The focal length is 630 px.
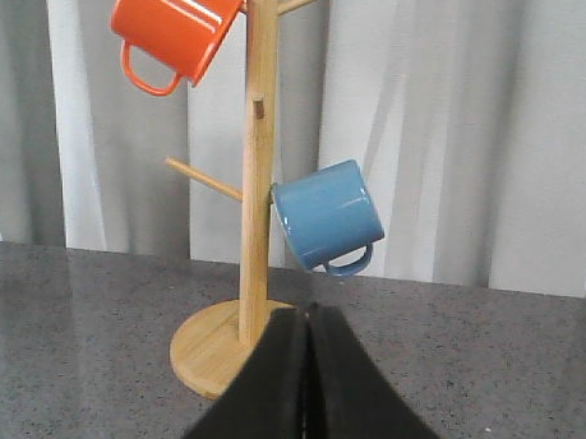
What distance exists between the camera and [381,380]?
8.8 centimetres

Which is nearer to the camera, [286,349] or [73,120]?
[286,349]

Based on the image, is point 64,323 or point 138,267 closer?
point 64,323

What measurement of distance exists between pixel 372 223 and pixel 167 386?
20.0 centimetres

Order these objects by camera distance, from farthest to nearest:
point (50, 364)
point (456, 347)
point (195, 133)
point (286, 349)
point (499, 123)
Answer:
point (195, 133) → point (499, 123) → point (456, 347) → point (50, 364) → point (286, 349)

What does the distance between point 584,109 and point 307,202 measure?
0.925 ft

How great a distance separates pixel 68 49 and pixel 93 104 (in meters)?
0.06

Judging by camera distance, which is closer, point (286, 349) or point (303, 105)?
point (286, 349)

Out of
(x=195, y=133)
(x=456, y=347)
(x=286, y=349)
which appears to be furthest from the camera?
(x=195, y=133)

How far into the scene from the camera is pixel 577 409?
48.6cm

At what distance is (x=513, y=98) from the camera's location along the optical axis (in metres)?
0.58

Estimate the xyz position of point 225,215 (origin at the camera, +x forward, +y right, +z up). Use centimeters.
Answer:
(66.3, -7.1, 0.5)

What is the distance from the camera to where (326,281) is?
2.129ft

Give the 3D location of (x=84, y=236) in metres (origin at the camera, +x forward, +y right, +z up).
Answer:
(0.691, -0.226, -0.018)

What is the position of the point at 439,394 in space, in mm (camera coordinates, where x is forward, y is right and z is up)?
(494, 114, -137)

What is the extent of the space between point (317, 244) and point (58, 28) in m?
0.33

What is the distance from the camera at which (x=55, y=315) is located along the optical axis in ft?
1.88

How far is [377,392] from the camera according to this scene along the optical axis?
84 mm

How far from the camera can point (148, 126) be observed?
2.155 feet

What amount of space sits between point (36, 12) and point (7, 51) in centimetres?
5.1

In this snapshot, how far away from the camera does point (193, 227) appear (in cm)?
68.0

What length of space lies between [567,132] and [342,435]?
56.2cm

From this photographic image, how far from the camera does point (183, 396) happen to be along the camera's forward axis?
48.1 centimetres
